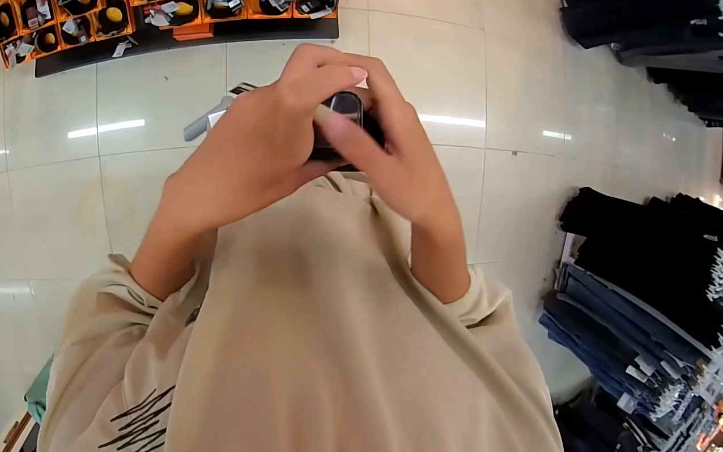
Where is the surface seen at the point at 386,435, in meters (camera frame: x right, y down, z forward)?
(0.020, 0.129, 0.191)

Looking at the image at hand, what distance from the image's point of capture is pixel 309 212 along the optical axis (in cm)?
43.9

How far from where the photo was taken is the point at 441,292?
349mm

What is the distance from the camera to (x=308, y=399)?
20.1 cm

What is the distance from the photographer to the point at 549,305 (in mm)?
1783

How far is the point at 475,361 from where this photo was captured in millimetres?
292

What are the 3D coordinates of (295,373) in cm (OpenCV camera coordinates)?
(-4.2, 10.0, 21.9)

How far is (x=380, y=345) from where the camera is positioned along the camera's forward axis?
0.272m

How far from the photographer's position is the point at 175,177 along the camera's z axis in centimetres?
22.3

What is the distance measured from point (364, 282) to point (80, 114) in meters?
1.578

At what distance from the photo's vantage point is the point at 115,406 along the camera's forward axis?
0.540 ft

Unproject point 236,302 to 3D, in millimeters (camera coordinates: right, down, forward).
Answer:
(-103, 65, 276)

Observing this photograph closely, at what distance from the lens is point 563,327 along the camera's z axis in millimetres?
1620

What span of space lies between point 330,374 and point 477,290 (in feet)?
0.768
